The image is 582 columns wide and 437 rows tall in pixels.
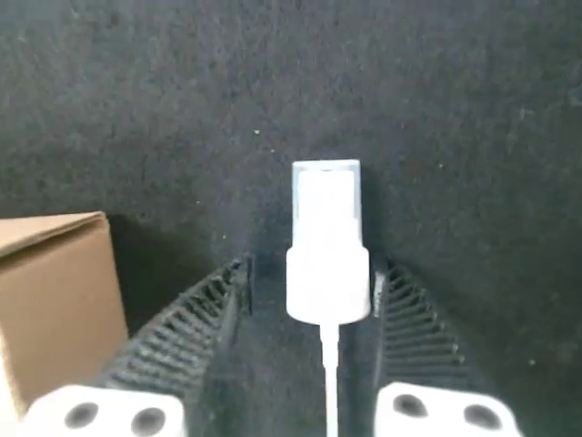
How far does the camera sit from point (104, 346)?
0.13 metres

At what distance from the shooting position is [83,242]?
0.416ft

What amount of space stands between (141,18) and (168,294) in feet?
0.31

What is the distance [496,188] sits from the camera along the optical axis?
0.441 ft

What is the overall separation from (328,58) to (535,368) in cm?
12.7

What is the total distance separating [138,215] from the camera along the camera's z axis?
0.14m

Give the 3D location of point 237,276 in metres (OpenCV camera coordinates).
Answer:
(-0.018, 0.017, 0.120)

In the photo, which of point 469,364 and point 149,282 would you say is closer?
point 469,364

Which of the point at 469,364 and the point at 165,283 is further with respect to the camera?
the point at 165,283

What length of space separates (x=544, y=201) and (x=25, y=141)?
0.18m

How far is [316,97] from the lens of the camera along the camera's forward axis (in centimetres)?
13.3

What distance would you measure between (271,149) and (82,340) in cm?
8.1

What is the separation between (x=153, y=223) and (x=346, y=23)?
92mm

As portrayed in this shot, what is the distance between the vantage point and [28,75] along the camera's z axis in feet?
0.46

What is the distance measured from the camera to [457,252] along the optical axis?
0.14 meters

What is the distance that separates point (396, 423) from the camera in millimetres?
73

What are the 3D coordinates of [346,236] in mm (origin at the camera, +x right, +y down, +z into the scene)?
(14, 5, 118)

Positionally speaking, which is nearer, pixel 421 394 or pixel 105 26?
pixel 421 394

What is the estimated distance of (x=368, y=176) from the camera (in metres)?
0.14

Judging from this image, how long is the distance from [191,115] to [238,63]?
0.075ft

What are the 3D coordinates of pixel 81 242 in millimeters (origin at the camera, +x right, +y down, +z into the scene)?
(-66, 7, 126)
